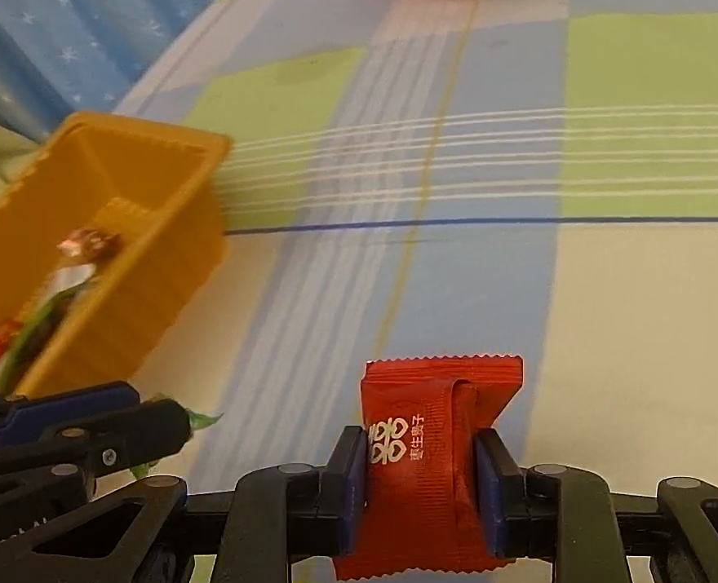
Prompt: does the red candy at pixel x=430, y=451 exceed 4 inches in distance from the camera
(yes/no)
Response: yes

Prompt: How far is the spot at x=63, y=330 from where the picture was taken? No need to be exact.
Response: In camera coordinates, the spot at x=63, y=330 has a depth of 10 inches.

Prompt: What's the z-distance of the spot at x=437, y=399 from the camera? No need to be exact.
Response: From the lens, the spot at x=437, y=399 is about 5 inches away.

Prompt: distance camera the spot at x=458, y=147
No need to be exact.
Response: Seen from the camera, the spot at x=458, y=147 lies at a depth of 13 inches.

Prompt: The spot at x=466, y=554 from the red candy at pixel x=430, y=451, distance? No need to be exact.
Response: Taking depth into account, the spot at x=466, y=554 and the red candy at pixel x=430, y=451 are 1 inch apart.

